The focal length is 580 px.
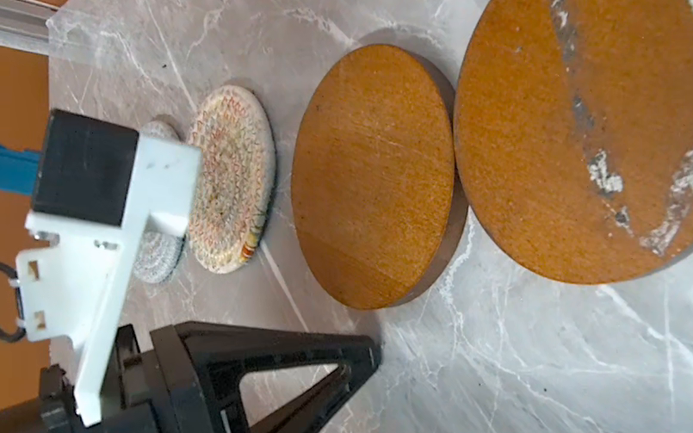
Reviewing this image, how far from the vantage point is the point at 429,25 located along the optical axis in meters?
0.248

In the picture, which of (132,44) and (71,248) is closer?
(71,248)

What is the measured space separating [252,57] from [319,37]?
0.216 feet

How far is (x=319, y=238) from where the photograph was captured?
0.284 m

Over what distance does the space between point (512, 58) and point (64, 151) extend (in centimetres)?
14.8

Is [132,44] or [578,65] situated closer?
[578,65]

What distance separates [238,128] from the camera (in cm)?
35.7

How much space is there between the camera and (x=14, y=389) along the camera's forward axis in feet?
2.253

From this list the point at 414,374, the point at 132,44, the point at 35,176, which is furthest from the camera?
the point at 132,44

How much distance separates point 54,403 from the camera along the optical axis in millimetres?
216

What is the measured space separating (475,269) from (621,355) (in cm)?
6.6

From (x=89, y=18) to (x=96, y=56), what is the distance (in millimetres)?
42

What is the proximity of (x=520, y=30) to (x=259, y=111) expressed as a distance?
181mm

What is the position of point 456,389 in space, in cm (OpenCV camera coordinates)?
(4.5, 6.5, 22.7)

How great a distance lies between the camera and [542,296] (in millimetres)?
197

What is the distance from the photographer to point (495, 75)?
204 mm

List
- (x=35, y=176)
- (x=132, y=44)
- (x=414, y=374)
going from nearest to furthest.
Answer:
(x=35, y=176), (x=414, y=374), (x=132, y=44)

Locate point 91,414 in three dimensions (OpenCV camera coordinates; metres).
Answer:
(-0.078, 0.060, 0.203)

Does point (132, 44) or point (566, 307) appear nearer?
point (566, 307)

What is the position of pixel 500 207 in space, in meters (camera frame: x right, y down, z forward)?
(0.056, -0.003, 0.200)

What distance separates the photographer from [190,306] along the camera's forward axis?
417 millimetres

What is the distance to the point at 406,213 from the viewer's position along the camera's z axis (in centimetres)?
23.8

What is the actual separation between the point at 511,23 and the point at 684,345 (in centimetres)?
11.6
